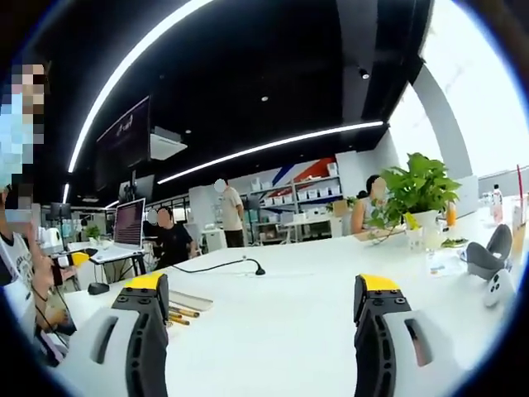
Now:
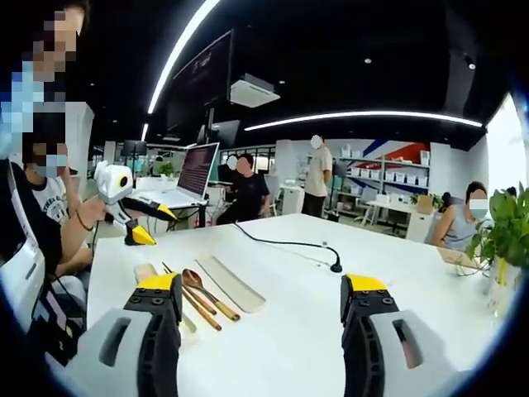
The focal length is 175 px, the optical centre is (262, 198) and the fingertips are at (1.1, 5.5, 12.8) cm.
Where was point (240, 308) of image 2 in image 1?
[196, 309]
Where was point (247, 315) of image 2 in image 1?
[203, 312]
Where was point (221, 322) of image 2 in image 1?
[188, 320]
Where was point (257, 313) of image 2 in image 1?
[210, 309]
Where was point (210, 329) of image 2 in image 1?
[181, 326]
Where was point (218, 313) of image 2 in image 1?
[182, 316]
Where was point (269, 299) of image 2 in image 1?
[215, 300]
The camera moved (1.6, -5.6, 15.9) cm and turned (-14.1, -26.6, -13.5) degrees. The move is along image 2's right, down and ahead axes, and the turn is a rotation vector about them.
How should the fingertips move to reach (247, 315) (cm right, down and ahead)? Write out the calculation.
Same point in image 1: (203, 312)
Lens distortion: large, but it mostly cancels out here
Without the rotation = (203, 312) rotated by (14.1, 26.6, 13.5) degrees = (272, 248)
Shift in y = 248 − 315 = -67 px
Pixels from centre = 248 − 198 = 50 px
Depth = (focal length × move down − pixels from centre × move ahead) / shift = (175 × (-5.6) − 50 × 15.9) / (-67) = (-980 − 795) / (-67) = -1775 / (-67) = 26.5 cm
Right of the camera ≈ -2.7 cm
Down from the camera ≈ 21.3 cm
Offset = (right, down, depth) − fingertips = (-2.7, 21.3, 26.5) − (1.1, 5.5, 12.8) = (-3.8, 15.8, 13.7) cm
Between the fingers? no
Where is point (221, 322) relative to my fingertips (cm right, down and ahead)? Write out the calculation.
Same point in image 1: (188, 320)
Lens distortion: large, but it mostly cancels out here
Without the rotation = (188, 320) rotated by (14.1, 26.6, 13.5) degrees = (260, 249)
Shift in y = 249 − 322 = -73 px
Pixels from centre = 249 − 198 = 51 px
Depth = (focal length × move down − pixels from centre × move ahead) / shift = (175 × (-5.6) − 51 × 15.9) / (-73) = (-980 − 810.9) / (-73) = -1790.9 / (-73) = 24.5 cm
Right of the camera ≈ -7.1 cm
Down from the camera ≈ 22.0 cm
Offset = (right, down, depth) − fingertips = (-7.1, 22.0, 24.5) − (1.1, 5.5, 12.8) = (-8.2, 16.5, 11.7) cm
Between the fingers? no
